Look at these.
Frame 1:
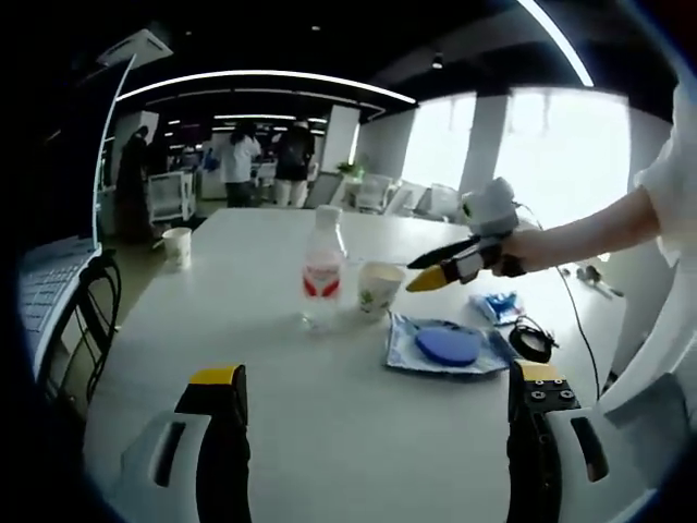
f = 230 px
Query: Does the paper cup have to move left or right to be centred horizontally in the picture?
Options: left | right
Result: right
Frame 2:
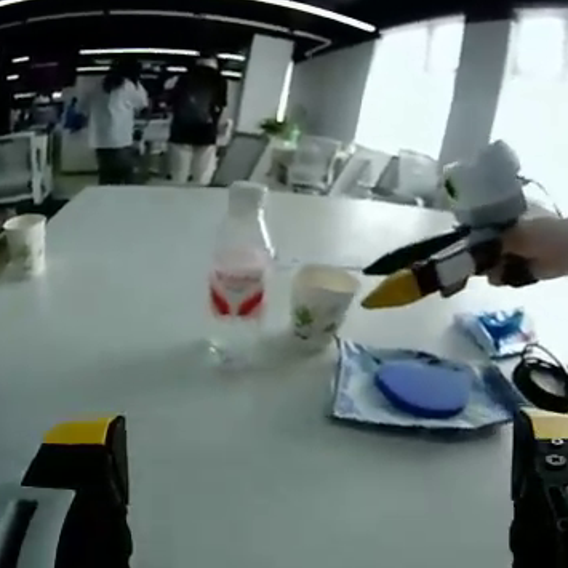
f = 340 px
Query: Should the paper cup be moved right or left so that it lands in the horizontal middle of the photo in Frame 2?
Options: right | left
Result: right
